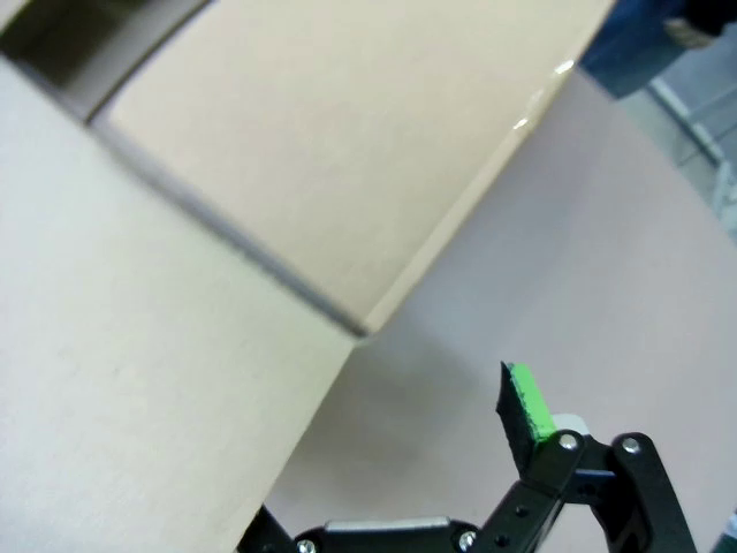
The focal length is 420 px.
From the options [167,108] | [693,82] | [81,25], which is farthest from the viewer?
[693,82]

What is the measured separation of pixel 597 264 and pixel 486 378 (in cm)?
11.5

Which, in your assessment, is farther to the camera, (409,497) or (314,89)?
(409,497)

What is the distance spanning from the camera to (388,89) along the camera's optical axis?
139 millimetres

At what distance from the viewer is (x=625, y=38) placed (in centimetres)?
62.4

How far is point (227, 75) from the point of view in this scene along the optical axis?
0.129 metres

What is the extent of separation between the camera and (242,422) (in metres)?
0.107

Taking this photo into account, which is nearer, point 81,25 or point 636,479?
point 636,479

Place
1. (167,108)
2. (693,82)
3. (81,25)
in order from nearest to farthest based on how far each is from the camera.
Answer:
(167,108), (81,25), (693,82)

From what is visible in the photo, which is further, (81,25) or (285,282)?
(81,25)

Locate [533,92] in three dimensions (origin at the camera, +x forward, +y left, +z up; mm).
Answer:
(150, -67, 79)

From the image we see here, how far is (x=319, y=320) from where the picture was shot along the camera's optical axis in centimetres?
13.5

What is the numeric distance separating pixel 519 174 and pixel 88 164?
250mm

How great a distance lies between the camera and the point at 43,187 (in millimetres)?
132

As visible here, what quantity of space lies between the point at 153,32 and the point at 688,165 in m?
1.834

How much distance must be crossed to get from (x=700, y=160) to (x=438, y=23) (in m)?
1.866

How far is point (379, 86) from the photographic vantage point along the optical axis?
13.9cm

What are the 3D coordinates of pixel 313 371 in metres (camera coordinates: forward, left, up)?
(0.125, 0.017, -0.026)

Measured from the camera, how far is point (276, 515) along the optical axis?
234mm

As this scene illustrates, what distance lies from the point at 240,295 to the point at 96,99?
0.229 m

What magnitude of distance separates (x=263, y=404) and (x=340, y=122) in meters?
0.095

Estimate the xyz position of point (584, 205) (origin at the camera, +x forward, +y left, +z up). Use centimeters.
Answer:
(26.9, -15.4, 5.7)

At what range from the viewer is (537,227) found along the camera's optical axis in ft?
0.864
